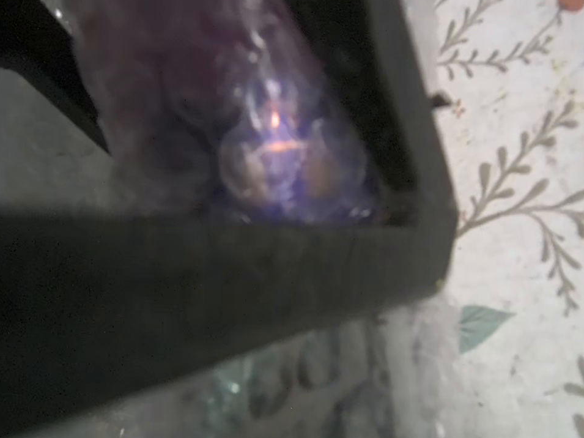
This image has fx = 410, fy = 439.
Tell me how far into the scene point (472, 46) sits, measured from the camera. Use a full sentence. Point (472, 46) sits 0.097 m from the camera.
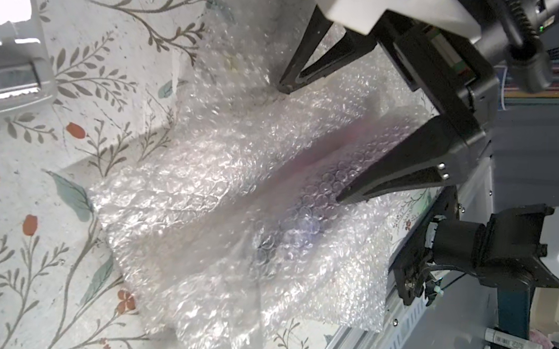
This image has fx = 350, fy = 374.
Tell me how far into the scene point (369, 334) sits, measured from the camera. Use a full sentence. Point (369, 334) sits 0.414 m from the camera.
